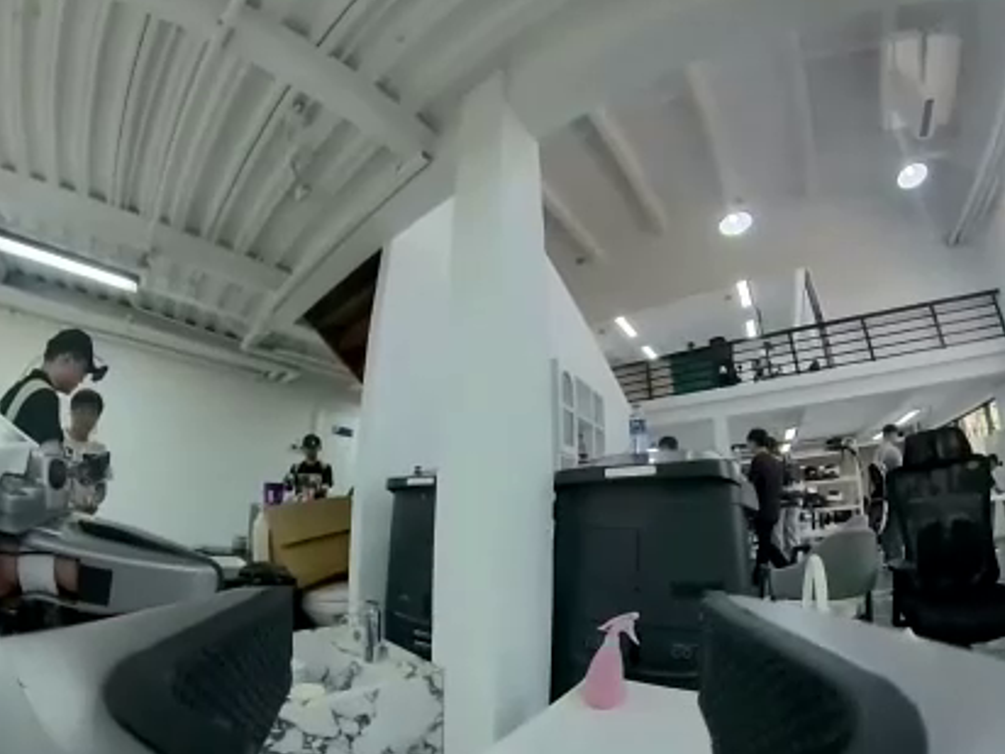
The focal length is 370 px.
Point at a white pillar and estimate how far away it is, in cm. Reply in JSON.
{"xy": [496, 372], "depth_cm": 90.9}
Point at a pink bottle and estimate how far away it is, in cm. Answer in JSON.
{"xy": [603, 686], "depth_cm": 66.4}
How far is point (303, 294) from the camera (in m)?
2.49
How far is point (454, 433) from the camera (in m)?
0.95
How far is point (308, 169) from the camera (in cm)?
168.5
